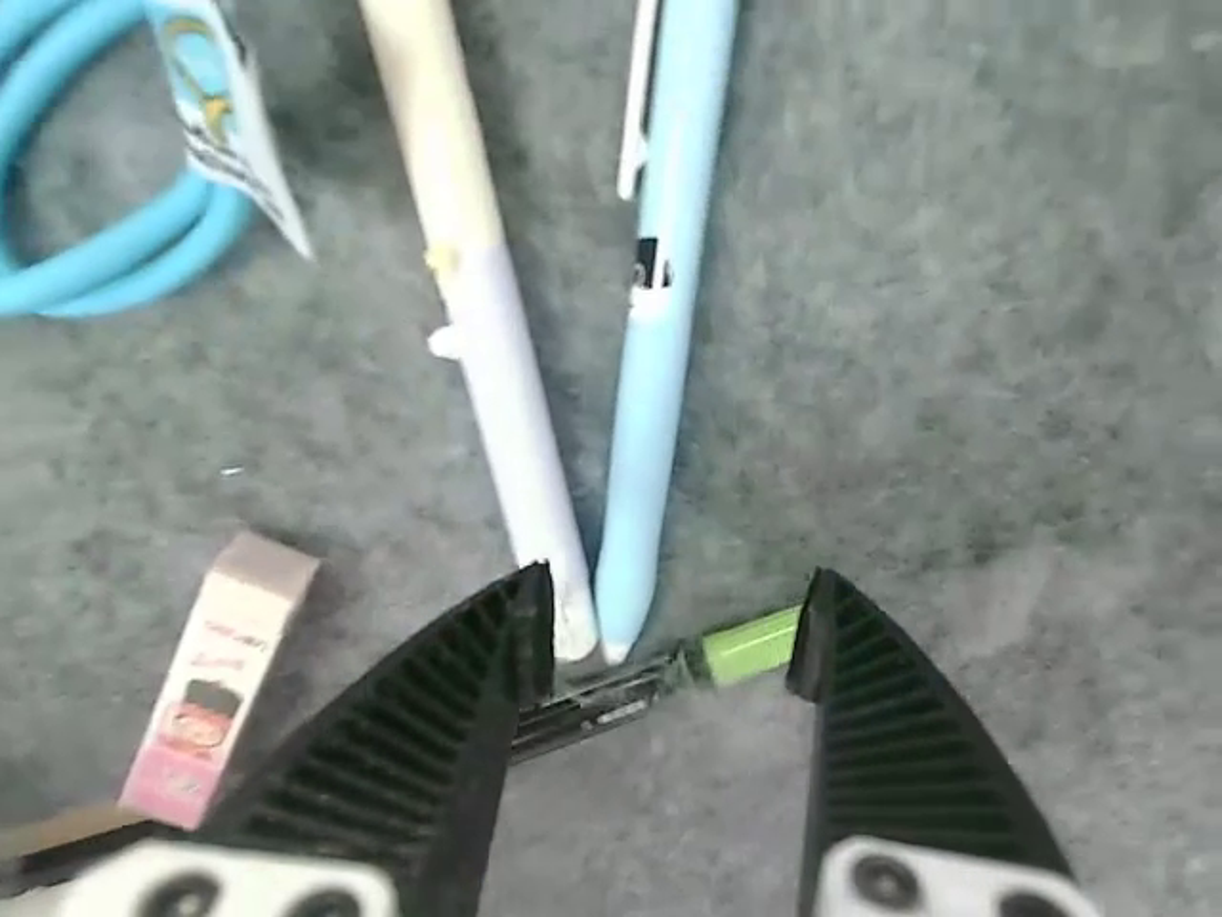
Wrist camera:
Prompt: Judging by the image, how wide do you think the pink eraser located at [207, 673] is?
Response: 1.6 cm

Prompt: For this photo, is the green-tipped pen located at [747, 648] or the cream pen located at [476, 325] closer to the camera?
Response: the cream pen

